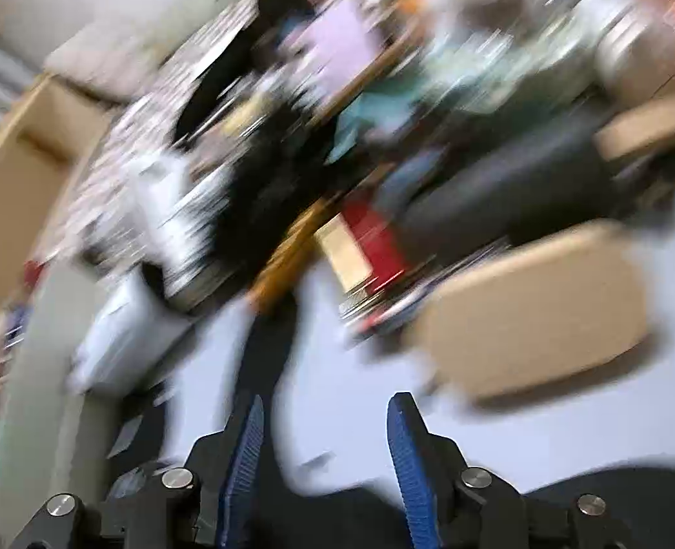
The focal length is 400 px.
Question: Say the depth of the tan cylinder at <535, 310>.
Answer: ~11.5 cm

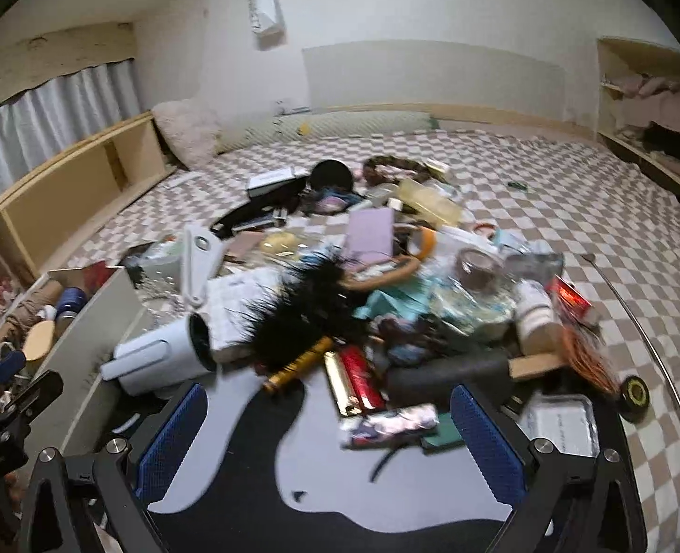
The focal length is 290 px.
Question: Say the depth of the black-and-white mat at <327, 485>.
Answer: ~18.4 cm

